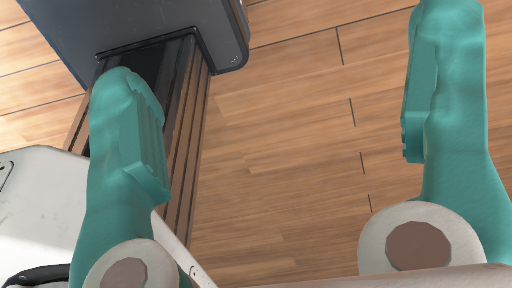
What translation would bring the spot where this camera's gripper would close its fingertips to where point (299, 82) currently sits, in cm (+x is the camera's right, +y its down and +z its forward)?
(12.7, -16.3, 116.1)

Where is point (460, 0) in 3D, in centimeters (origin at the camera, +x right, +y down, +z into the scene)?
(4.6, -3.2, 9.5)

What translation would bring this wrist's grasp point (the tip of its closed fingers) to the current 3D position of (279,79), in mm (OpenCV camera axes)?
(66, -171, 1153)

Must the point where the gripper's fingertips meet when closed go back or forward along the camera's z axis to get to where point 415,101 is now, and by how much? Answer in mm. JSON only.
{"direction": "back", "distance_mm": 37}

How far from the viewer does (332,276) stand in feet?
7.16

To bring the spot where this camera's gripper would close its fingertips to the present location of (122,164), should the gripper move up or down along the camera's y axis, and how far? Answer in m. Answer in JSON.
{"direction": "down", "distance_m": 0.028}

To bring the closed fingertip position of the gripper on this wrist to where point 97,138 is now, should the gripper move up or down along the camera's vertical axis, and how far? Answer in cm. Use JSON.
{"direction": "down", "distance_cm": 2.2}

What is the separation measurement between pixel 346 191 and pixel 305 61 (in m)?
0.65

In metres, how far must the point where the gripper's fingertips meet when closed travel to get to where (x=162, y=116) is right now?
0.04

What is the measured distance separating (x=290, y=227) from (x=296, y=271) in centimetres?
40.7

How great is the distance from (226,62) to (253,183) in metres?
0.78

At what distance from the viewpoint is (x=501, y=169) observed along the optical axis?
157.3 centimetres

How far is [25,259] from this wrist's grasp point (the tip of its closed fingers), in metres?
0.21

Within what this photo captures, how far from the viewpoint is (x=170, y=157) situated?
635mm

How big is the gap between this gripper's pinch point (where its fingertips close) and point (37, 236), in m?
0.20

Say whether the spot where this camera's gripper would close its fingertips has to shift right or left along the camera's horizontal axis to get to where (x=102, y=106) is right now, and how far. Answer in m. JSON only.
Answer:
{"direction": "left", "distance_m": 0.046}

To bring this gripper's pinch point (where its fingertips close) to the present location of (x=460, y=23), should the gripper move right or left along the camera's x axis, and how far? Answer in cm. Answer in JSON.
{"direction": "right", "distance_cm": 4.0}

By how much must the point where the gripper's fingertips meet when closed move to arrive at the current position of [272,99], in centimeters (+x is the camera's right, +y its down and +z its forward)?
(4.7, -11.7, 120.9)

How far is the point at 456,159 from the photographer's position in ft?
0.24

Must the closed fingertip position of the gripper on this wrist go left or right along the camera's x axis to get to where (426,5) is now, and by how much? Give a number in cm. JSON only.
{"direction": "right", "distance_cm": 3.4}
